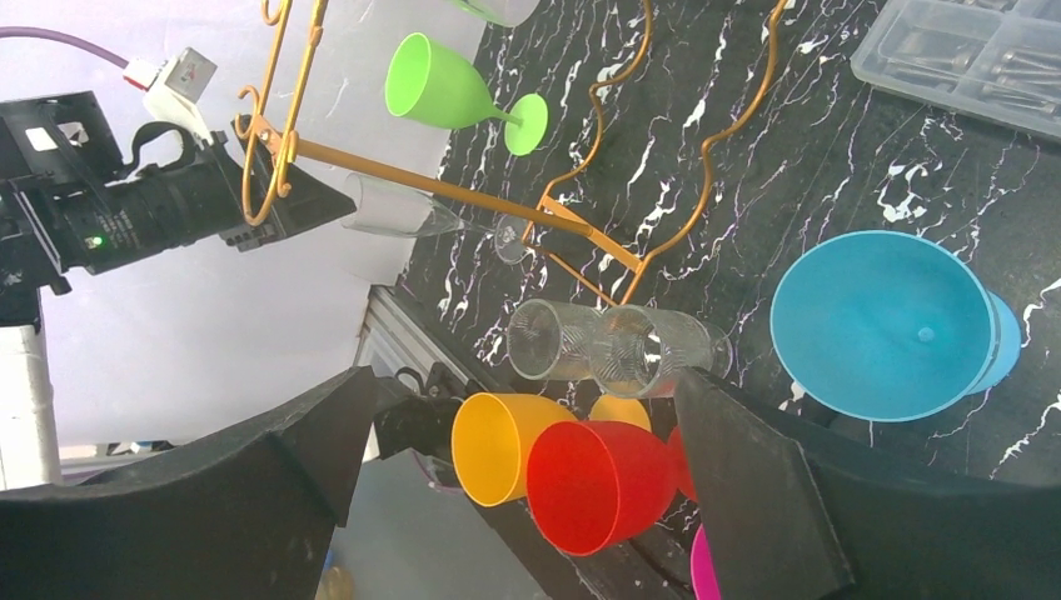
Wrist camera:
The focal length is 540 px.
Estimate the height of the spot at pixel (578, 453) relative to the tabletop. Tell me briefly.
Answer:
Its height is 13.2 cm.
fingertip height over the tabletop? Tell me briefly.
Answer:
The tips are 33.2 cm up.
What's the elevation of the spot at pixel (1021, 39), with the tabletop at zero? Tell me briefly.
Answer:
Its height is 3.6 cm.
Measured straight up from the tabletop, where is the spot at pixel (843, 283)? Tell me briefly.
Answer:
It's 13.1 cm up.
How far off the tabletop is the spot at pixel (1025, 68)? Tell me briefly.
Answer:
It's 3.9 cm up.
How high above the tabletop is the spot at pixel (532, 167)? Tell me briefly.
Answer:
Its height is 0.0 cm.
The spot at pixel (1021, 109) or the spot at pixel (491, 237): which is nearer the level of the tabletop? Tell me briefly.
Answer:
It's the spot at pixel (491, 237).
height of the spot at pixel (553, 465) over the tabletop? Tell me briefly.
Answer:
Its height is 14.9 cm.
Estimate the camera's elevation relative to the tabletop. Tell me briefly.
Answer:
It's 43.1 cm up.
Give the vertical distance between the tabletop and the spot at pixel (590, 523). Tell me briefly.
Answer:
It's 14.0 cm up.
